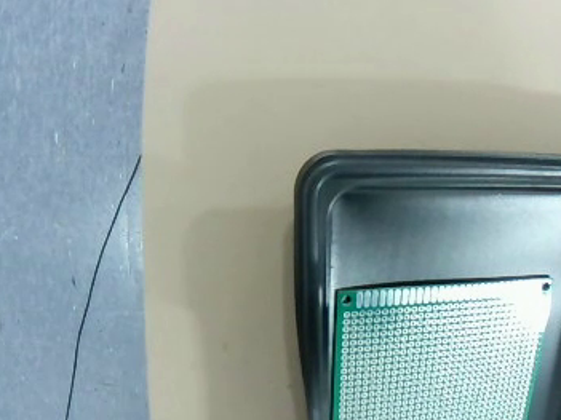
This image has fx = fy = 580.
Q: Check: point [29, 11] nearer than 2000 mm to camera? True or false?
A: true
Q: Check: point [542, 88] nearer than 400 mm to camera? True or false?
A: true
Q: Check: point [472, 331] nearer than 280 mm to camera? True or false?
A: true
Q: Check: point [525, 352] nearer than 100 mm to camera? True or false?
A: false
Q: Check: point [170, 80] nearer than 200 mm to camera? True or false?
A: true
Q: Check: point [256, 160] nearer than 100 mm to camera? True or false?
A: false
